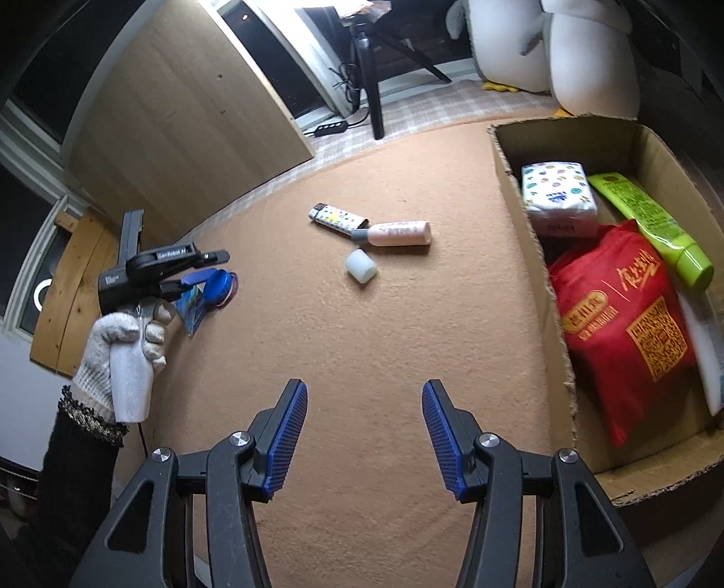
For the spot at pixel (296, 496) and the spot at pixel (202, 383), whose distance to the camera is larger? The spot at pixel (202, 383).
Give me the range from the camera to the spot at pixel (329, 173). ~342 mm.
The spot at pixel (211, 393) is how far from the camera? ~287 mm.
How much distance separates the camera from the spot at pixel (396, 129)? ~328 mm.
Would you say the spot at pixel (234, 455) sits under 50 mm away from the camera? No.
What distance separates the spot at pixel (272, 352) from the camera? ~265 mm.
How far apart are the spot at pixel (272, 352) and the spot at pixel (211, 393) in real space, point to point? ~109 mm.
